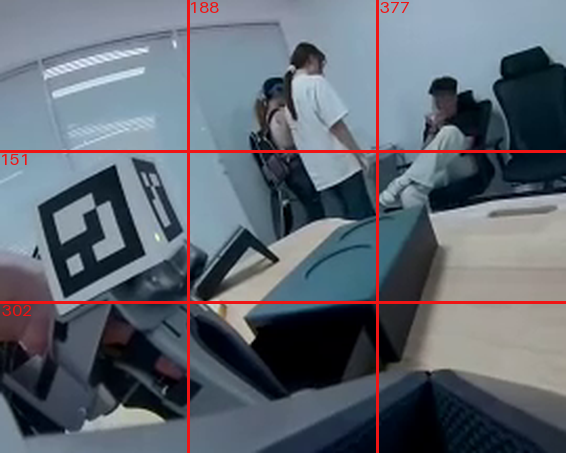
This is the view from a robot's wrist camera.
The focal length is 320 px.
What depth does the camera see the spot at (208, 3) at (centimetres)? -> It's roughly 287 centimeters from the lens.
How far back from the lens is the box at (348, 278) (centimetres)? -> Depth: 30 centimeters.
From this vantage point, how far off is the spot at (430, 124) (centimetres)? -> I'd estimate 206 centimeters.
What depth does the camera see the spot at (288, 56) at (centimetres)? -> About 326 centimeters.
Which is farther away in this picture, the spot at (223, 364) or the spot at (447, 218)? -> The spot at (447, 218).
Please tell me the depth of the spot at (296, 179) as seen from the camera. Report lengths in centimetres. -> It's about 273 centimeters away.
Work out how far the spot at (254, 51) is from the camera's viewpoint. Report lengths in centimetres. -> Estimated at 310 centimeters.
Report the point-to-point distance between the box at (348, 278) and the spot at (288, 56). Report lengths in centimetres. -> Best guess: 348 centimeters.
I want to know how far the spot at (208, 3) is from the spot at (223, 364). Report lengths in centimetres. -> ~352 centimeters
